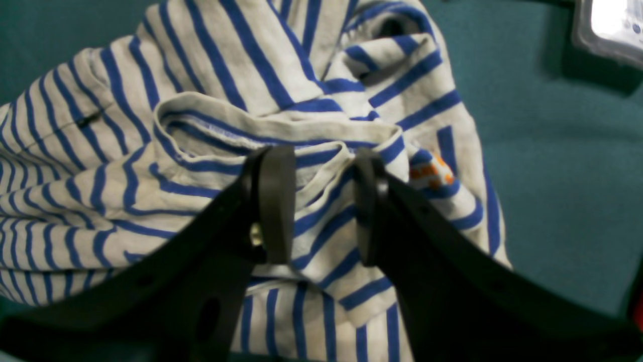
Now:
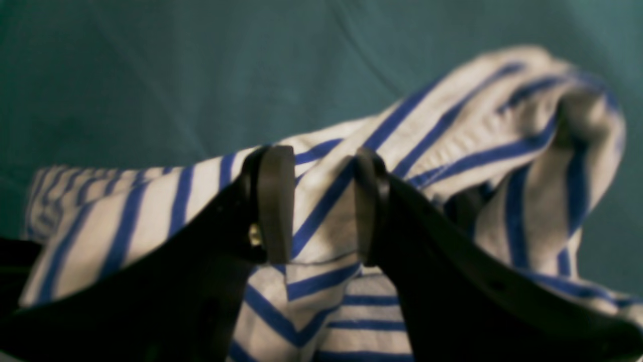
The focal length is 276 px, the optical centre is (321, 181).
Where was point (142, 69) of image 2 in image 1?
out of view
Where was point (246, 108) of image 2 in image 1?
[72, 14]
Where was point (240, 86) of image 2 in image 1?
out of view
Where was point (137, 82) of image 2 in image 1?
out of view
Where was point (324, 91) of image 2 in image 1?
out of view
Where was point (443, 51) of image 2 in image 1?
out of view
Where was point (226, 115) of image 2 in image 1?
[55, 26]
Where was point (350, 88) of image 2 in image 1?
out of view
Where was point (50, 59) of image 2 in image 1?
out of view
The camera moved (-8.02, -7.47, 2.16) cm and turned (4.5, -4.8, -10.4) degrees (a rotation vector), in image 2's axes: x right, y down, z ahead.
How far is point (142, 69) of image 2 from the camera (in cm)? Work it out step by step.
Same point in image 1: out of view, so can't triangulate
Estimated depth ≈ 20.9 cm
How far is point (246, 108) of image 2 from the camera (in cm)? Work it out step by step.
Same point in image 1: (72, 14)
Lens distortion: small
Without the rotation = (72, 14) rotated by (-4.5, 4.8, 10.4) degrees = (149, 16)
Shift in x = 149 - 246 = -97 px
Pixels from centre = 149 - 321 = -172 px
Depth = (focal length × move right - pixels from centre × move ahead) / shift = (276 × (-8.02) - (-172) × 2.16) / (-97) = (-2213.52 - (-371.52)) / (-97) = -1842 / (-97) = 19.0 cm
